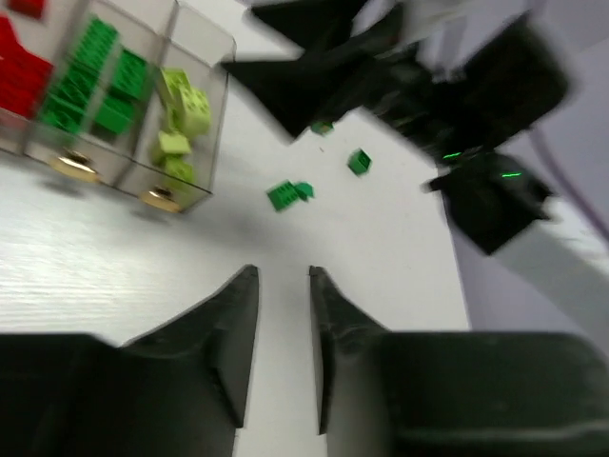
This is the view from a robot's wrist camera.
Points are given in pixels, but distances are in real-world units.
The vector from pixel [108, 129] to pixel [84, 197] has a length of 77 mm.
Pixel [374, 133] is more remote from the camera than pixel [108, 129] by 356 mm.
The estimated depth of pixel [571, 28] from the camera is 687 mm.
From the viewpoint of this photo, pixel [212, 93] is 467 mm away.
